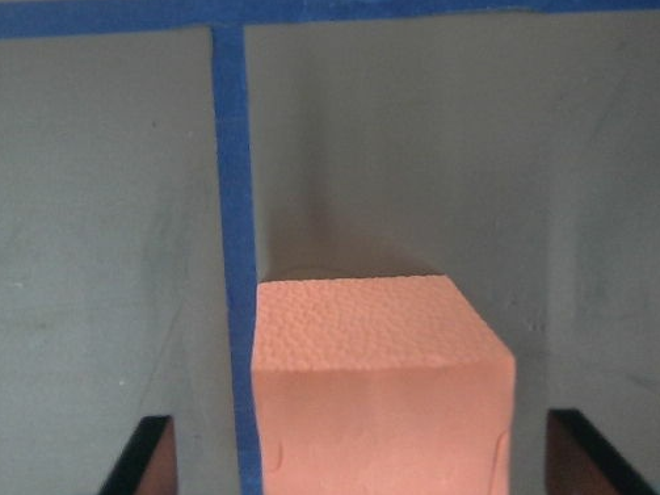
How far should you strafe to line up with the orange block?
0.4 cm right

